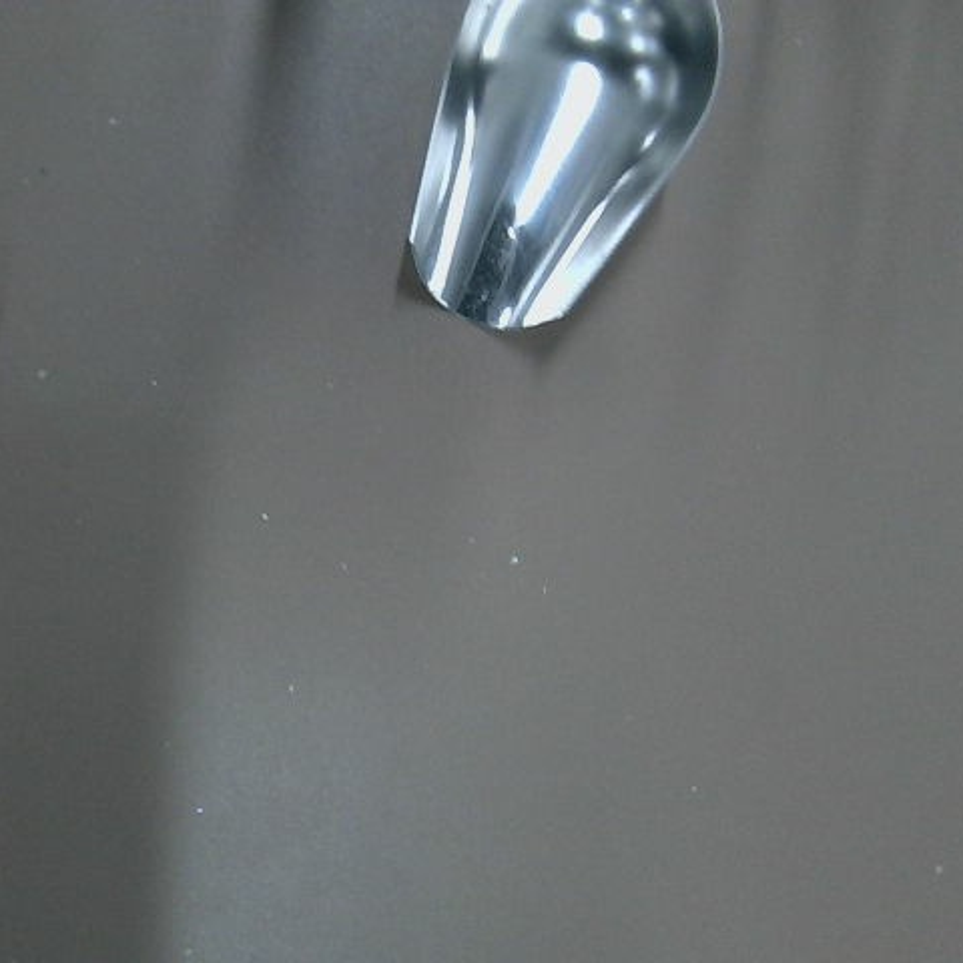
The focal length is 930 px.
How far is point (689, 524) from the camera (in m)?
0.385
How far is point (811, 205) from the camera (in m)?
0.388
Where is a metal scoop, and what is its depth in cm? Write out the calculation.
Location: (572, 109)
Edge pixels: (437, 122), (664, 179)
Span in the image = √((664 − 437)² + (179 − 122)²) = 234 px
Actual span ≈ 9.1 cm
Distance from the camera = focal length × actual span ÷ span in the image = 930 × 9.1 ÷ 234 = 36.2 cm
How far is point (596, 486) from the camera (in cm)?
38.2
